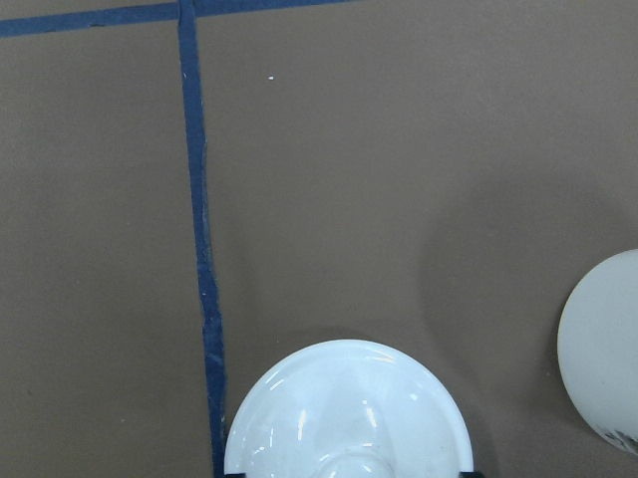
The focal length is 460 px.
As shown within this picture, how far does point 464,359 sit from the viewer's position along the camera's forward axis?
220 millimetres

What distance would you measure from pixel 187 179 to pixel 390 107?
10.8 centimetres

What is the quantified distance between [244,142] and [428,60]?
0.103m

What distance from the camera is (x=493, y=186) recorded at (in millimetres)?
231

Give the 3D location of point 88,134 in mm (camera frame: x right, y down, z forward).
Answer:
(-116, -53, 232)

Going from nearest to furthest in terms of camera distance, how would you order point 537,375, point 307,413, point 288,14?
point 307,413 < point 537,375 < point 288,14

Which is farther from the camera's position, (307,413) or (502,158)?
(502,158)

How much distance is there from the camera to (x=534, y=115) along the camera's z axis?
23.5 centimetres

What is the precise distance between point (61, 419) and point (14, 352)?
40mm

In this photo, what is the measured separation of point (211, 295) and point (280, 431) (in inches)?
2.76

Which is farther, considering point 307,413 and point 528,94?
point 528,94

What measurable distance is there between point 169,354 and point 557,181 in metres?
0.208

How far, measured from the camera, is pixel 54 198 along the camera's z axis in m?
0.229

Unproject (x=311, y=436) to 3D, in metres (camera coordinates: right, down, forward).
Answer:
(-0.003, 0.084, 0.198)

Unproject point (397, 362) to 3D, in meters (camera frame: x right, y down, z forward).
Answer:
(0.034, 0.053, 0.202)

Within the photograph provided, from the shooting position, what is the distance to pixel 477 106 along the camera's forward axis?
0.236 metres

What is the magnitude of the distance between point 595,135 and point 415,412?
0.543 ft

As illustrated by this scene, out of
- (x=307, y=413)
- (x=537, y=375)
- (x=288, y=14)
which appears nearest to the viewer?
(x=307, y=413)

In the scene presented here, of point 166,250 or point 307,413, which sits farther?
point 166,250

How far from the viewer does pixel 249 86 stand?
23.5cm

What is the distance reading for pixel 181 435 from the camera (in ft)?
0.705

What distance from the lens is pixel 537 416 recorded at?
0.217 metres

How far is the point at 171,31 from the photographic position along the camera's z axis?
239mm
